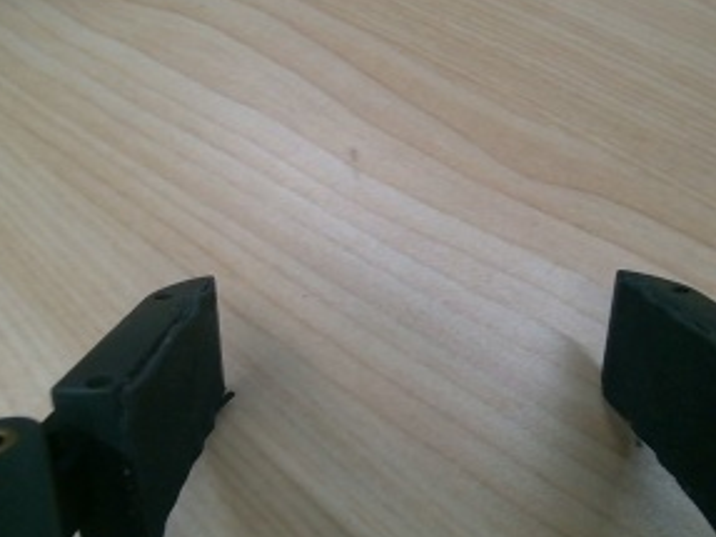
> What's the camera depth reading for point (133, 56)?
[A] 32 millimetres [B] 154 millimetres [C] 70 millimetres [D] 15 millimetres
[B]
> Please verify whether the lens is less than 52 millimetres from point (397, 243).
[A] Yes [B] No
[B]
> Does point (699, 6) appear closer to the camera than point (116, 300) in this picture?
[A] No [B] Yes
[A]
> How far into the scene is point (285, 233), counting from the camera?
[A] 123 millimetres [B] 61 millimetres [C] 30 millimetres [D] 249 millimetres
[A]
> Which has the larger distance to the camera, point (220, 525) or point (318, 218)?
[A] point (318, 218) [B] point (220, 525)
[A]
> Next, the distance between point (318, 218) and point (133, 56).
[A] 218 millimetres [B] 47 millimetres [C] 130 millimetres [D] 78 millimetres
[D]
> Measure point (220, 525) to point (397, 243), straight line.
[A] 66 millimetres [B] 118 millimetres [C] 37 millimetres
[A]
